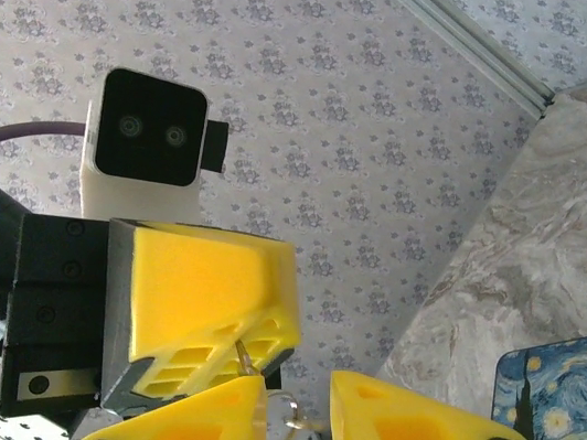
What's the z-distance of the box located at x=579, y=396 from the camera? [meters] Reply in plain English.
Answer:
Seen from the camera, the box located at x=579, y=396 lies at a depth of 0.312 m.
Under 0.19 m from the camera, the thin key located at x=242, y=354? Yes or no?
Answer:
yes
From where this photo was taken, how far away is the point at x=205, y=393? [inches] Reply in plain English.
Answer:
The point at x=205, y=393 sits 3.2 in from the camera.
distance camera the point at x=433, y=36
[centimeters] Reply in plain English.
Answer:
The point at x=433, y=36 is at a depth of 76.1 cm.
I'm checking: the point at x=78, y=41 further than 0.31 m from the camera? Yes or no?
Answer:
yes
